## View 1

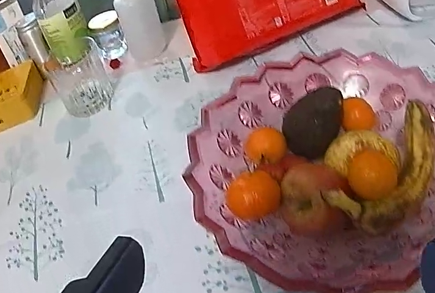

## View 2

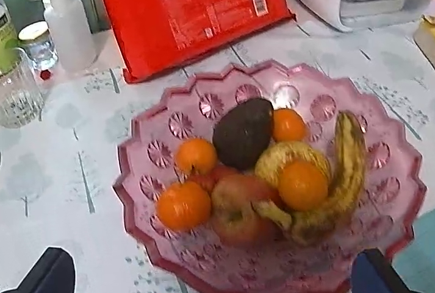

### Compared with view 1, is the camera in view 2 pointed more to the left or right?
right

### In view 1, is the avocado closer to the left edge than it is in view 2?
no

